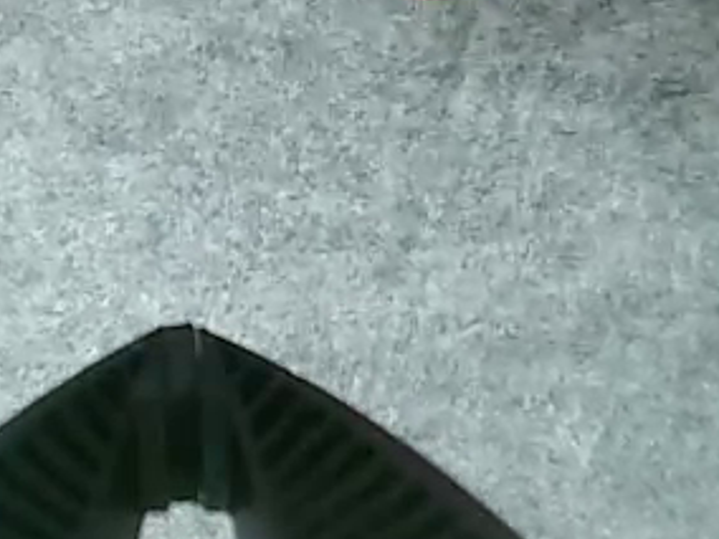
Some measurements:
what is distance of the point at <69, 221> to the camera
23.6 cm

the depth at the point at <234, 221>?
23.6 cm

Can you tell how far the point at <639, 61> is from the camera?
22.8 cm

How far do you reckon the point at <234, 221> is from the point at <69, 221>?
3.5 cm

Distance between the point at <715, 183> and the point at <687, 421> please
5.1 cm

From where this photo was taken, how far away is the point at <687, 421>?
25.1 cm

how far is the point at <598, 464> from the point at <646, 122> in real life
7.4 cm

